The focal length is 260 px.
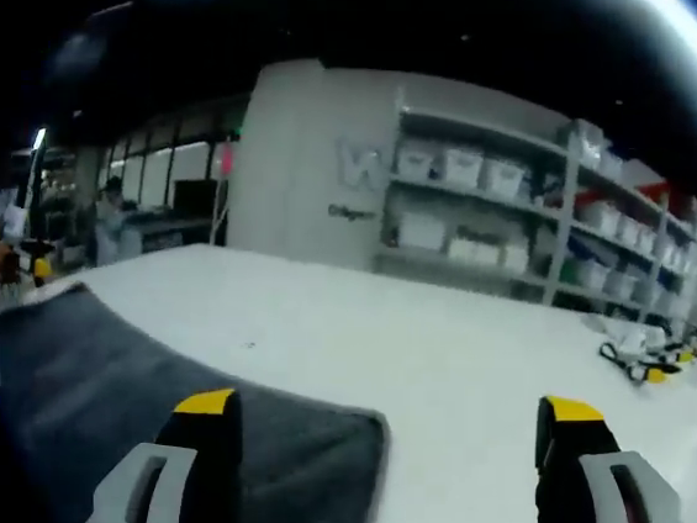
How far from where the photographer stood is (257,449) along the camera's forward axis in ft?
0.584

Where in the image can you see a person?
[107,212]

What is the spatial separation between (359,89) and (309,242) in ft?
5.617

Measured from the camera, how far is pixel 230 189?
8.435 ft

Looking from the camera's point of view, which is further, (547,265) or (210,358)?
(547,265)

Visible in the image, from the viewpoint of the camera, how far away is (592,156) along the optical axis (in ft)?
4.567

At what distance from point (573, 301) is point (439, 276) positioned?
1.530 meters

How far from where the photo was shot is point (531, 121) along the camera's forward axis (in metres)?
1.958

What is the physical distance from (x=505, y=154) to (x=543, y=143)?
580 mm

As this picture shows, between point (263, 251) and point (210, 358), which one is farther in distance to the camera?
point (263, 251)

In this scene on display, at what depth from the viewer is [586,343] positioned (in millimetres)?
448

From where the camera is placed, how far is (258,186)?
2571 millimetres

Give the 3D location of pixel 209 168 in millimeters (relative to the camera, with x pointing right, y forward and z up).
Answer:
(-2077, 3296, 1375)

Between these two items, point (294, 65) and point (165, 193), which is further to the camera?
point (165, 193)

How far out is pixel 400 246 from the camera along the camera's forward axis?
2130 mm

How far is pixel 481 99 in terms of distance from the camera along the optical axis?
205.9 centimetres

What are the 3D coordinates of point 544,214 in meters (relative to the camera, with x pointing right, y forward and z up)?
(1.457, 1.556, 0.393)

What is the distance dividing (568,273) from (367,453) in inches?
110.62
